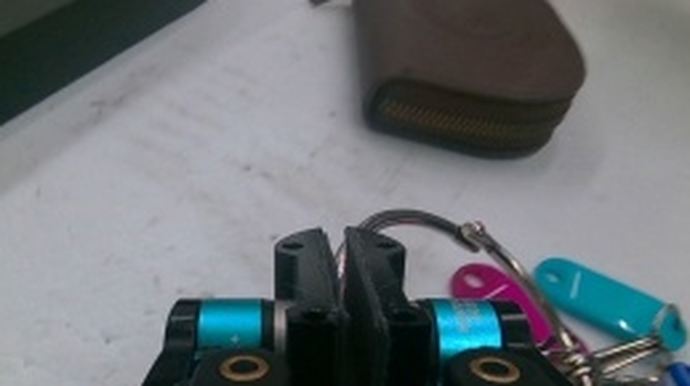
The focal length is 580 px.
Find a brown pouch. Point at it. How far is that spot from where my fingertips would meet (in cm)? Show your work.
Where the fingertips would meet: at (331, 312), depth ≈ 11.4 cm
Brown pouch: at (472, 62), depth ≈ 21.0 cm
Ahead = object depth − fingertip depth = 21.0 − 11.4 = 9.6 cm
Right of the fingertips ≈ 6.0 cm
Down from the fingertips ≈ -8.5 cm
Total distance = √(ahead² + right² + down²) = √(9.6² + 6.0² + (-8.5)²) = 14.2 cm
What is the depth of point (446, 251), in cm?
18.9
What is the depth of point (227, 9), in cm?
25.8
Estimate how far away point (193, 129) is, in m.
0.206
